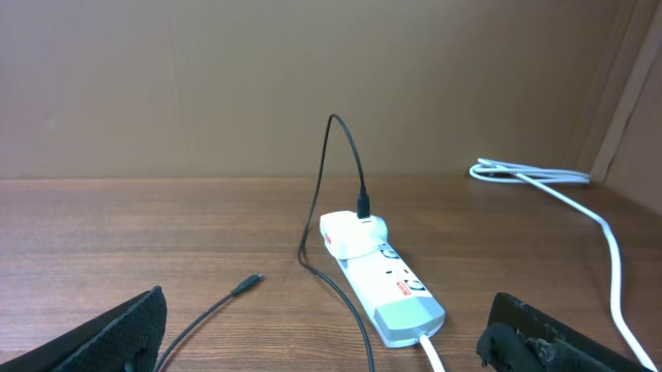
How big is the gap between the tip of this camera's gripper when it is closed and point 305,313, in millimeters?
257

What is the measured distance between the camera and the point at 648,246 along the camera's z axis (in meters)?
0.45

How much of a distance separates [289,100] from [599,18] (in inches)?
20.82

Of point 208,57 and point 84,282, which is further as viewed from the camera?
point 208,57

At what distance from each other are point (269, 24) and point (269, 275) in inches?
15.25

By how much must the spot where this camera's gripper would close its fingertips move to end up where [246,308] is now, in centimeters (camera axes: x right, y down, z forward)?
(-8.2, 9.0, 24.4)

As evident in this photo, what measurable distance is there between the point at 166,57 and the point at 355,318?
0.50 m

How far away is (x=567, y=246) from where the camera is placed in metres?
0.44

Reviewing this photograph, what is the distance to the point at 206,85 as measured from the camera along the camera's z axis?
22.24 inches

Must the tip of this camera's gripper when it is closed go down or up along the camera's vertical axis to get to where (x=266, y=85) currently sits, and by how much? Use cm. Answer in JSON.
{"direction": "up", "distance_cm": 20.5}

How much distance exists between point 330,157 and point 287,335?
37.6cm

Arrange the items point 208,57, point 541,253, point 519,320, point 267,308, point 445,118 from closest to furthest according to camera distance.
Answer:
point 519,320
point 267,308
point 541,253
point 208,57
point 445,118

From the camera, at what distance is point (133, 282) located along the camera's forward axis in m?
0.37

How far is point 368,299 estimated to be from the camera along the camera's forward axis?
1.060 ft

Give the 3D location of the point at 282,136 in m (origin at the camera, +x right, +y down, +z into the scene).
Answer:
(-0.081, -0.088, 0.610)

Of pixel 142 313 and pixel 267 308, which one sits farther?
pixel 267 308

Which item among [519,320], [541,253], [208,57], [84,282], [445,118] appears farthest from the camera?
[445,118]

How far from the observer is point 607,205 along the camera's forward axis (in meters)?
0.55

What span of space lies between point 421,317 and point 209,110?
0.48 meters

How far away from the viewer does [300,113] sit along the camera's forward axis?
59.2 cm

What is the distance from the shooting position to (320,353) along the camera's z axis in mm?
292

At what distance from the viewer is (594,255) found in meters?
0.42

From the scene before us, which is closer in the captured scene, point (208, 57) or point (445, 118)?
point (208, 57)

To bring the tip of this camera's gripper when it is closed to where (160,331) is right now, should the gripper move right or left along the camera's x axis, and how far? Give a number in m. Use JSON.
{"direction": "left", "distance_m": 0.046}

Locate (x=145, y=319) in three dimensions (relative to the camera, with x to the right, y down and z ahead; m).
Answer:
(-0.046, 0.034, 0.084)

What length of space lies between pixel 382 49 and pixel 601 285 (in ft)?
1.45

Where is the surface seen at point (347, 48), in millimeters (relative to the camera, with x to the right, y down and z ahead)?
(32, -226, 549)
